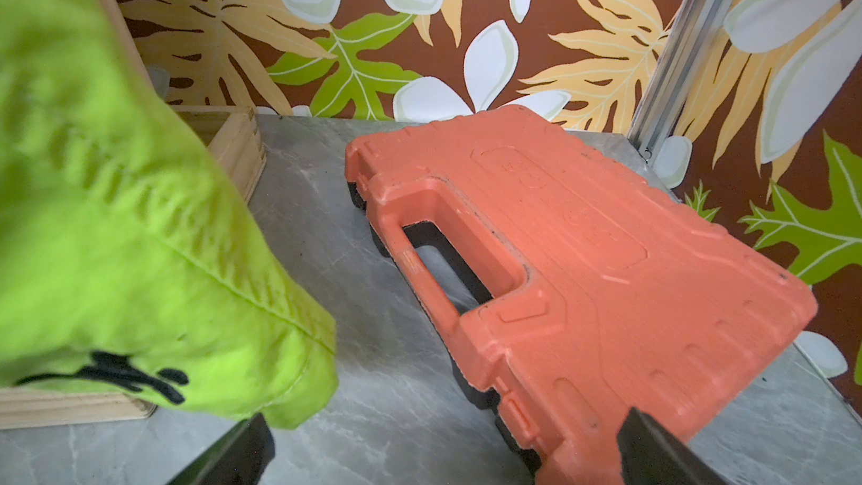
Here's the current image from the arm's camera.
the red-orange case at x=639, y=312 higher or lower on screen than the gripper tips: Higher.
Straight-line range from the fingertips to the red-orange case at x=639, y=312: 12.9 centimeters.
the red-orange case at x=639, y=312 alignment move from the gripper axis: Right 9.7 centimeters and down 2.4 centimeters.
